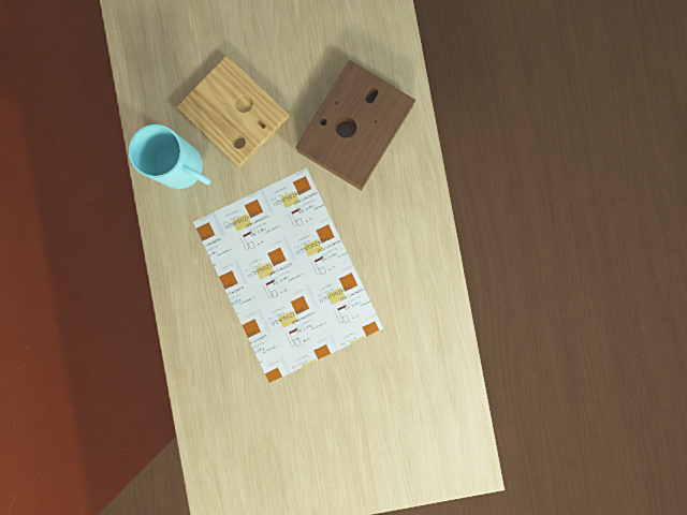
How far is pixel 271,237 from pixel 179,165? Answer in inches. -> about 7 inches
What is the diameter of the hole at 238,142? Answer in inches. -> about 1 inch
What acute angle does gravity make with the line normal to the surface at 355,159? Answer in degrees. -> about 0 deg
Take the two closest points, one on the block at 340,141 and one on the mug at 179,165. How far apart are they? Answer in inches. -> about 6 inches
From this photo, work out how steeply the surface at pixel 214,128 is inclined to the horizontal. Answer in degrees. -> about 0 deg
